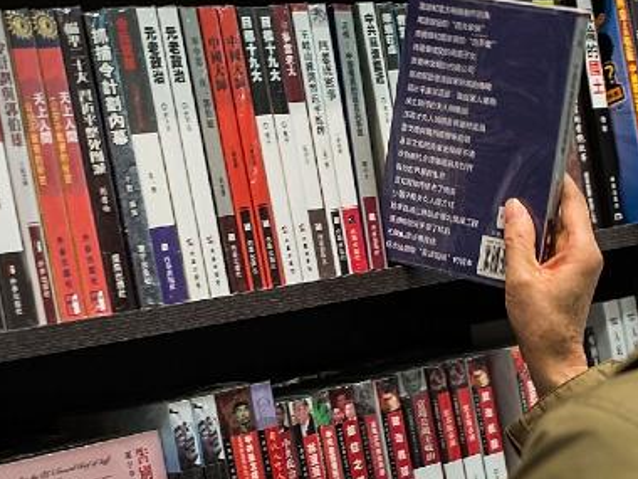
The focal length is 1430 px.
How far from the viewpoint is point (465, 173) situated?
1.35 m

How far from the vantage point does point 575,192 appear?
1.36 metres

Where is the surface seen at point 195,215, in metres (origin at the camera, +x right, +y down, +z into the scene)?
(-0.11, -0.02, 1.29)

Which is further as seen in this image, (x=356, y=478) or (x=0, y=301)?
(x=356, y=478)

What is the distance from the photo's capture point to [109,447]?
122 centimetres

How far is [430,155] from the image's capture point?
1.37m

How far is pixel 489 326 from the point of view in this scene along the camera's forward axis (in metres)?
1.63

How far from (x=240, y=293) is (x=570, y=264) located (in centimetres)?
31

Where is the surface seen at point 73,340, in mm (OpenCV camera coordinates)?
(-201, 82, 1157)

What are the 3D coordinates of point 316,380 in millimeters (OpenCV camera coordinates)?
(-3, 142, 1437)

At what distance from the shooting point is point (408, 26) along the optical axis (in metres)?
1.37

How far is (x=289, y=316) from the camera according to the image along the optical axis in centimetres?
168

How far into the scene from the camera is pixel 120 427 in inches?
50.7

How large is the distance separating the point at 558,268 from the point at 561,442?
1.87 ft

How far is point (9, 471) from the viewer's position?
1158 mm

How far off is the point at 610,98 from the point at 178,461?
647 mm

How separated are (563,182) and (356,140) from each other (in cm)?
21

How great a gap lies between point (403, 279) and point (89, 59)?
38cm

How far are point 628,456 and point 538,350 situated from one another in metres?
0.56
